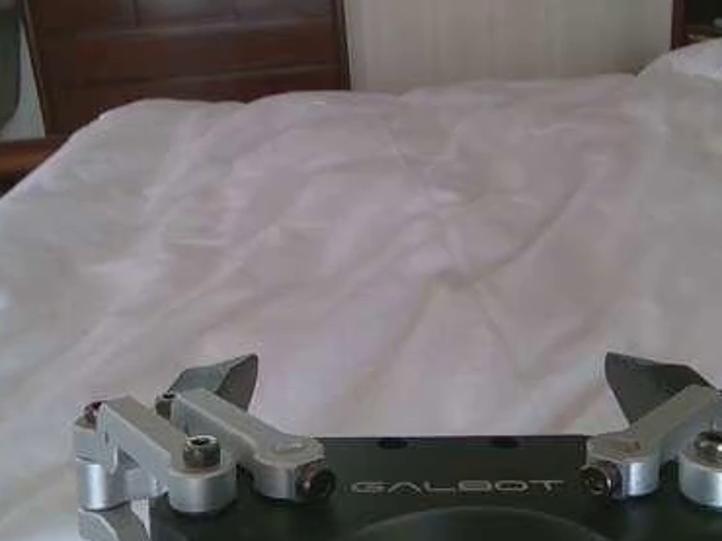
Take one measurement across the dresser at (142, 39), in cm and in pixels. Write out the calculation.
Real span ≈ 114.0 cm
Edges: (32, 57), (342, 8)
Apparent span = √((342 - 32)² + (57 - 8)²) = 314 px
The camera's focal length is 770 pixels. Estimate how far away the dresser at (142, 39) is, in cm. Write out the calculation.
Depth = focal length · real span / apparent span = 770 · 114.0 / 314 = 279.6 cm
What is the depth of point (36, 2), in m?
2.726
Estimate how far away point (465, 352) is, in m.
0.505
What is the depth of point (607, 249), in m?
0.664
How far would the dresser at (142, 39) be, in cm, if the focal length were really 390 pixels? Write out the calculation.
Depth = focal length · real span / apparent span = 390 · 114.0 / 314 = 141.6 cm
